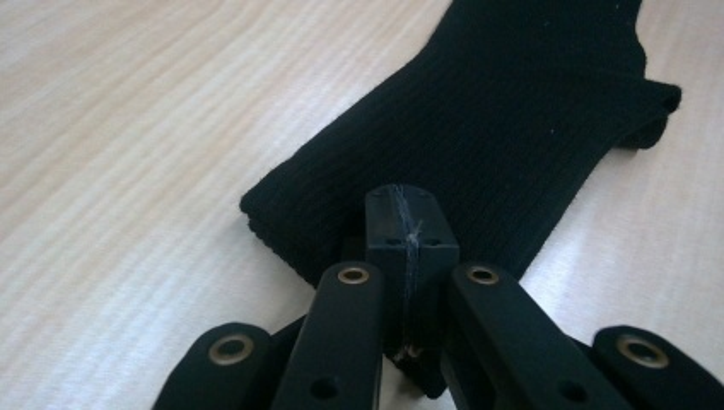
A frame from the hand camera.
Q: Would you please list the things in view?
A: A black sock, a gripper and a wood-grain surface.
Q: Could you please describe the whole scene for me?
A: A dark, ribbed piece of knitted fabric that looks like a sock lies on a pale surface with a wood-grain pattern. A black gripper reaches in from the bottom of the view, with its fingers closed together over the fabric.
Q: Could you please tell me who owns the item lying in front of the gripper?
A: I can't tell that from the photo.
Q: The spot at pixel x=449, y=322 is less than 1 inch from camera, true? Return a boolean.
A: False
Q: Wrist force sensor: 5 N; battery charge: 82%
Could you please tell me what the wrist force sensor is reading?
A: It reads 5 N.
